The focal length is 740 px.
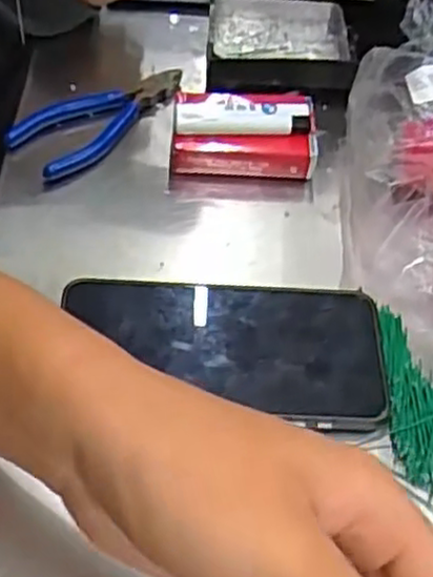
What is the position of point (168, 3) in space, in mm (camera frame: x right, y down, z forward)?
(-36, -214, 572)

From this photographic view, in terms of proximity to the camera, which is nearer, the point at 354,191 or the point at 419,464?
the point at 419,464

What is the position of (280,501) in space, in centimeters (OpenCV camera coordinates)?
(1.7, 5.7, 19.6)

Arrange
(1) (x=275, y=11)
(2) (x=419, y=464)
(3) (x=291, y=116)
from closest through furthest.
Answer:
1. (2) (x=419, y=464)
2. (3) (x=291, y=116)
3. (1) (x=275, y=11)

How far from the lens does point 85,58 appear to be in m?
0.555

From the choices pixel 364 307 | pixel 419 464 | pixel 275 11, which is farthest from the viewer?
pixel 275 11

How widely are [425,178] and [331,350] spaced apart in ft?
0.333

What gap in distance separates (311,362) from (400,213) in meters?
0.092

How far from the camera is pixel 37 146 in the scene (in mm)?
481

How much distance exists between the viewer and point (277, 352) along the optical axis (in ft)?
1.224

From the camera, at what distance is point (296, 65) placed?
1.613 feet

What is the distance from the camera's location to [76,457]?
21.8cm

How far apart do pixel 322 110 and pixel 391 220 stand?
0.473ft

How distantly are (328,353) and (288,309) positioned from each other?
0.104 ft

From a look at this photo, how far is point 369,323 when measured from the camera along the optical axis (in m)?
0.389

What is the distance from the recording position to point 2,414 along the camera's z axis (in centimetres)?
23.5

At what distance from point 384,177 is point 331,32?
19.4 cm

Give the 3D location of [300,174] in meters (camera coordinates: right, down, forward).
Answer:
(0.051, -0.069, 0.459)

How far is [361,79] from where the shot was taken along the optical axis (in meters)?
0.463

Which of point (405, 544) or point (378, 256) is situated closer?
point (405, 544)

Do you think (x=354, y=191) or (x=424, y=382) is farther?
(x=354, y=191)

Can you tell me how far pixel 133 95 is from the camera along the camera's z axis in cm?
48.7

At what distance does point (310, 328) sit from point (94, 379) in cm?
18.6
